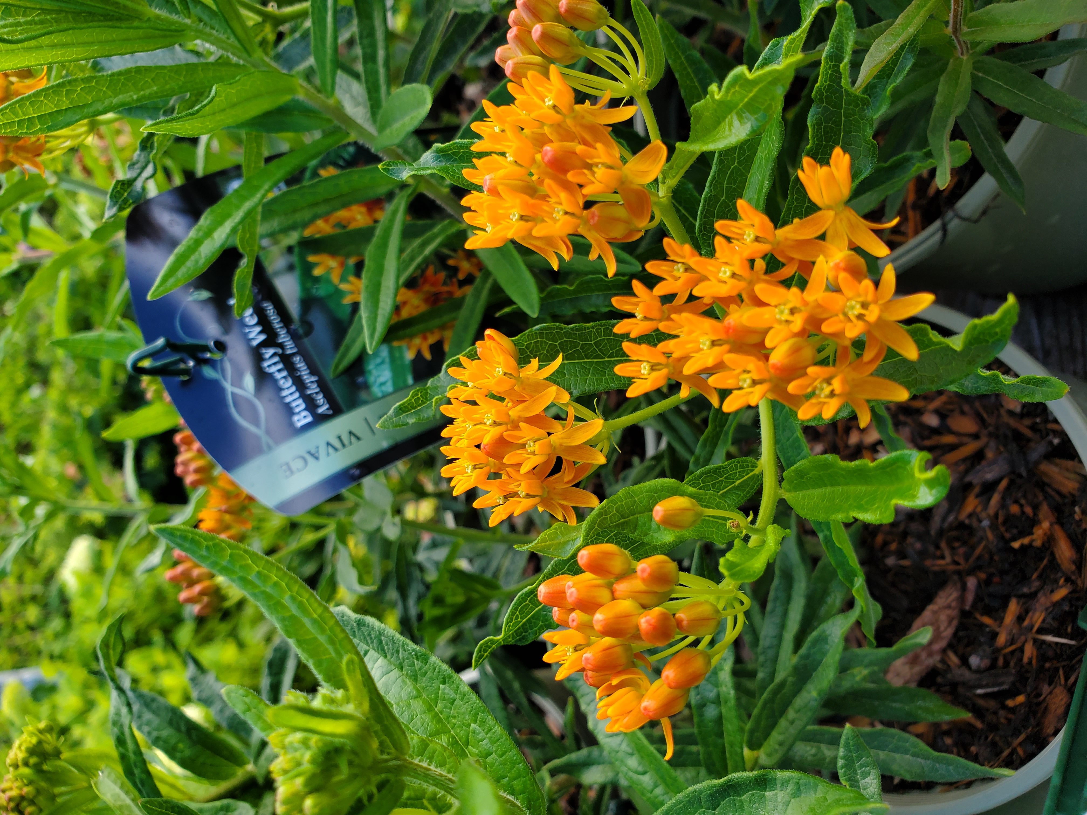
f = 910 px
> The blue plant tag near (268, 366) or the green leaf near (545, 347), which one's closer?
The green leaf.
> depth check: the unopened bud cluster near (628, 630) vs the metal clip on tag near (174, 362), which is farther
The metal clip on tag.
> Work out how far the green stem near (767, 466) is from the camera's viewpoint. Report lengths in metres.
0.189 m.
> what is distance of the spot at (1023, 674) to the camera
Report lengths in metres.
0.285 m.
> What distance is the orange flower cluster near (773, 311) from the camera at? Report lengths in metres.
0.164 m.
